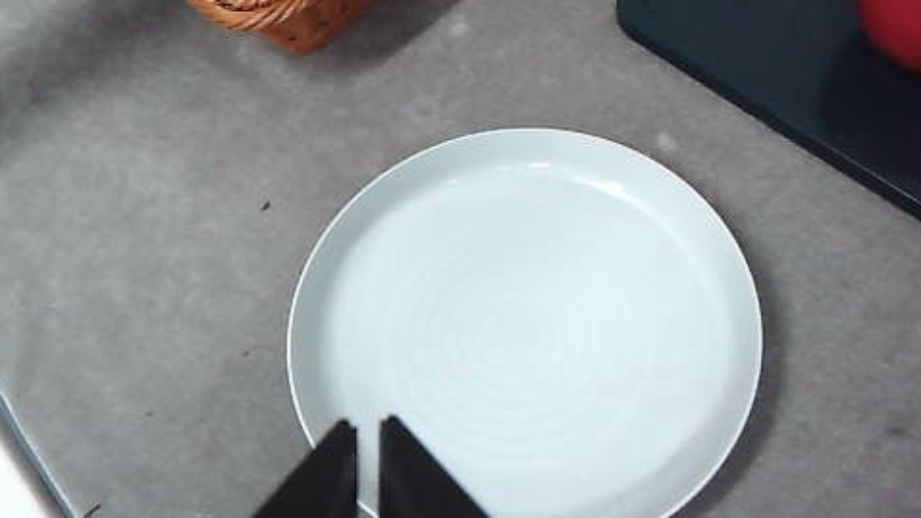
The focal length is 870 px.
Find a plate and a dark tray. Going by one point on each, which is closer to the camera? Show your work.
Plate: pixel (526, 293), depth ≈ 36.4 cm
Dark tray: pixel (744, 0), depth ≈ 40.6 cm
Comparison: 36.4 < 40.6
Answer: plate
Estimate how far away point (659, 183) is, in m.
0.359
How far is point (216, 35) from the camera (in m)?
0.490
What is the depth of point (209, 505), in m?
0.359
